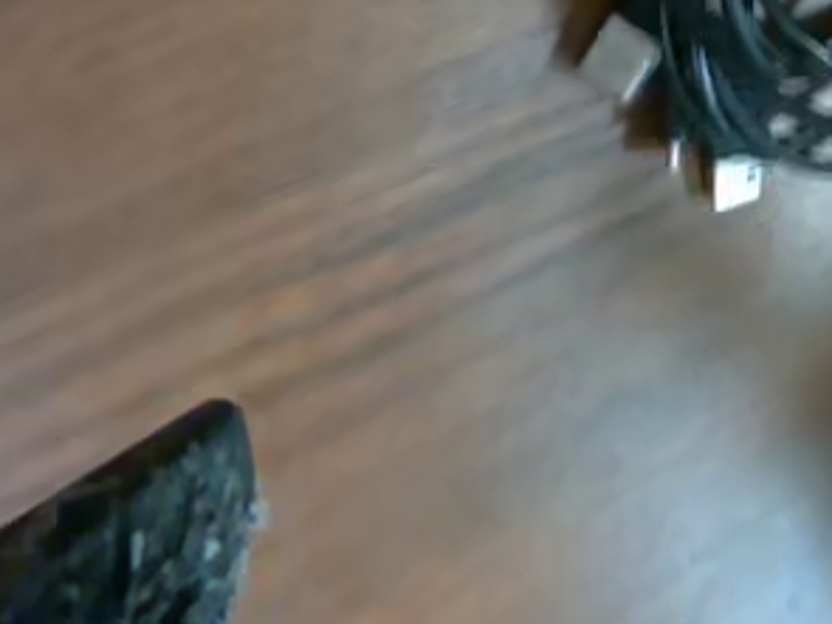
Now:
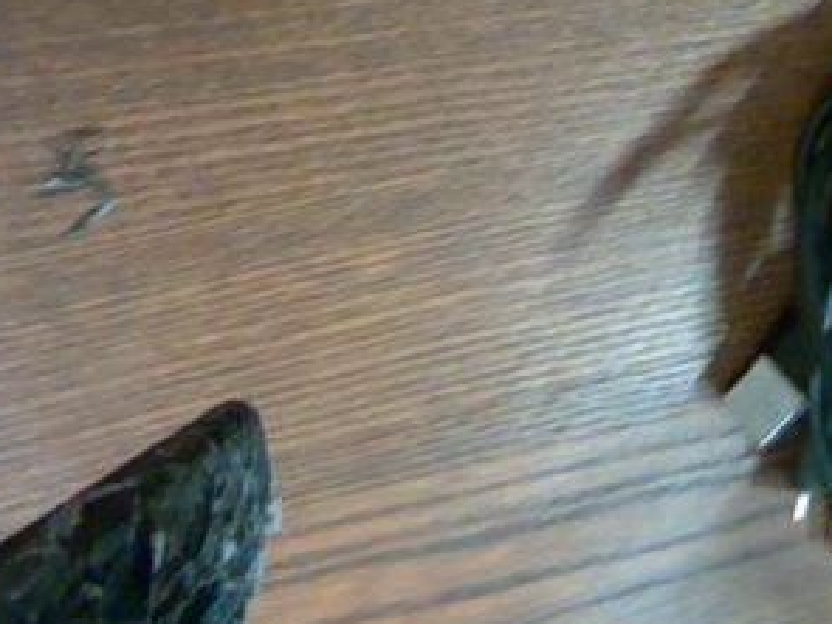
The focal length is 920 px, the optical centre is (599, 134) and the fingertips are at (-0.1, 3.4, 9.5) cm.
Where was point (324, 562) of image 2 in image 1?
[207, 301]
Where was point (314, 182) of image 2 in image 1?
out of view
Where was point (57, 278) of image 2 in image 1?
out of view
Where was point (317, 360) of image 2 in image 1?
[140, 90]
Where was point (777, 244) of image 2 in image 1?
out of view
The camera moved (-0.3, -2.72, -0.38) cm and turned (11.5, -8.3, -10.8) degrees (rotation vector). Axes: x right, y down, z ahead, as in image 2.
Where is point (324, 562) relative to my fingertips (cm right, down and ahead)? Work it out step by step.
In image 1: (207, 301)
Lens distortion: small
Without the rotation = (207, 301) rotated by (-11.5, 8.3, 10.8) degrees = (300, 420)
Disparity in y = 420 - 562 = -142 px
Pixels from centre = 420 - 134 = 286 px
Depth = (focal length · move down - pixels from centre · move ahead) / disparity = (920 · (-2.72) - 286 · (-0.38)) / (-142) = (-2502.4 - (-108.68)) / (-142) = -2393.72 / (-142) = 16.9 cm
Right of the camera = (x - centre x) · depth / focal length = (324 - 599) · 16.9 / 920 = -5.1 cm
Down from the camera = (y - centre y) · depth / focal length = (562 - 134) · 16.9 / 920 = 7.9 cm
From the fingertips = (right, down, depth) - fingertips = (-5.1, 7.9, 16.9) - (-0.1, 3.4, 9.5) = (-5.0, 4.5, 7.4) cm
Between the fingers? no
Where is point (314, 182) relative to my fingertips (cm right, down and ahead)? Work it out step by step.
In image 1: out of view, so can't triangulate
Depth by eye ≈ 15.0 cm
Right of the camera = (x - centre x) · depth / focal length = (314 - 599) · 15.0 / 920 = -4.6 cm
Down from the camera = (y - centre y) · depth / focal length = (182 - 134) · 15.0 / 920 = 0.8 cm
From the fingertips = (right, down, depth) - fingertips = (-4.6, 0.8, 15.0) - (-0.1, 3.4, 9.5) = (-4.5, -2.6, 5.5) cm
Between the fingers? no
